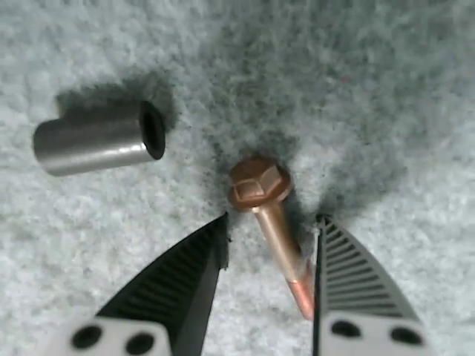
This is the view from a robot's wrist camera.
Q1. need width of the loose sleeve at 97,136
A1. 0.021 meters

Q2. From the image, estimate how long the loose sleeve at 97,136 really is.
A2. It's 0.044 meters long.

